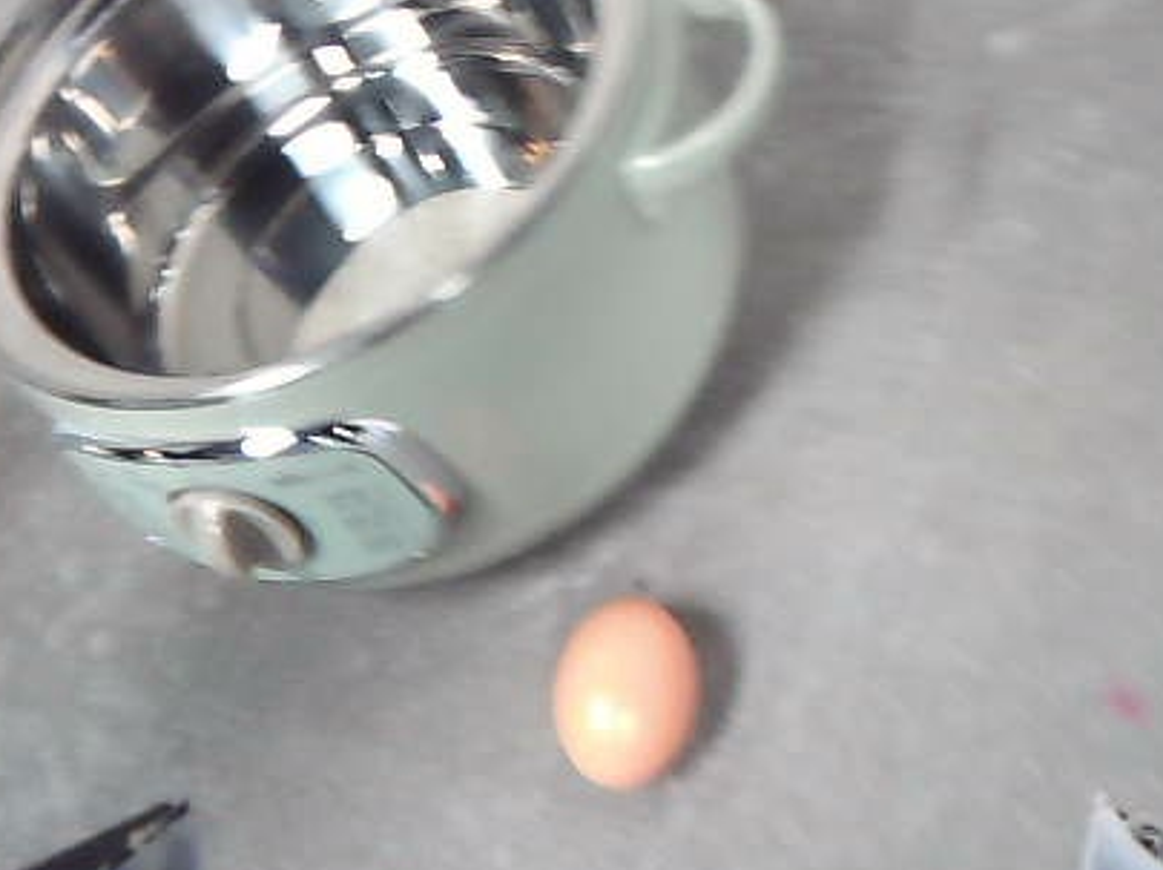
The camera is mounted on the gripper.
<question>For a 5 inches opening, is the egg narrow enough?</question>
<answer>yes</answer>
